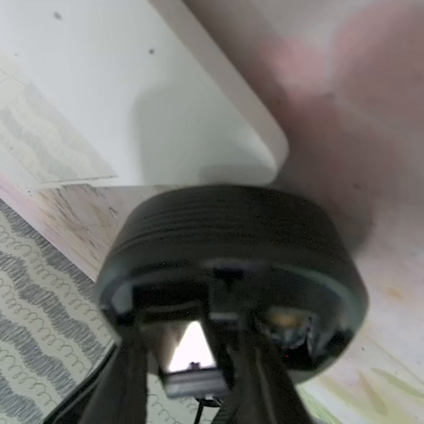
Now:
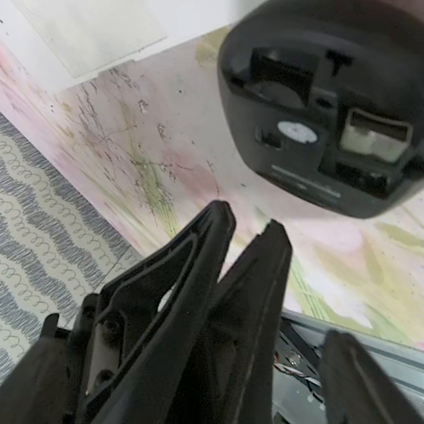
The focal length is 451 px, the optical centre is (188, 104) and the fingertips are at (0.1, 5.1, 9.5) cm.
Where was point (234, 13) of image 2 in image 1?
[171, 178]
